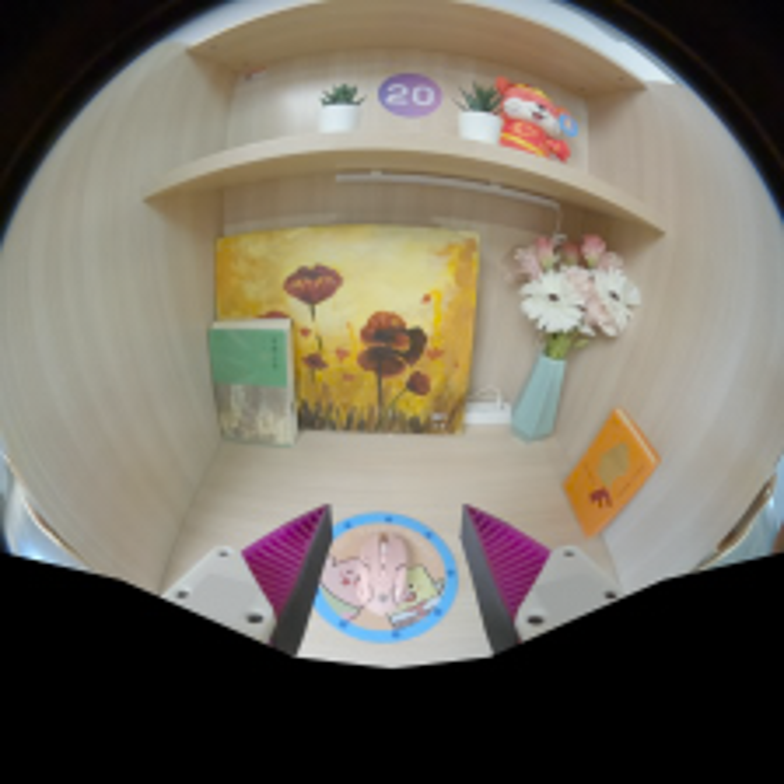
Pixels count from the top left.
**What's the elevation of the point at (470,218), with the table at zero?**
16.6 in

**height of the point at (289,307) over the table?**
10.0 in

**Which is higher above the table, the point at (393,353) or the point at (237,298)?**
the point at (237,298)

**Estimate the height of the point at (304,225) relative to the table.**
15.8 in

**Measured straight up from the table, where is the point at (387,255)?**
13.6 in

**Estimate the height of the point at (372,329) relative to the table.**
8.5 in

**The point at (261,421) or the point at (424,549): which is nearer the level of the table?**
the point at (424,549)

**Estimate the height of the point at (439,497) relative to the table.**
0.0 in

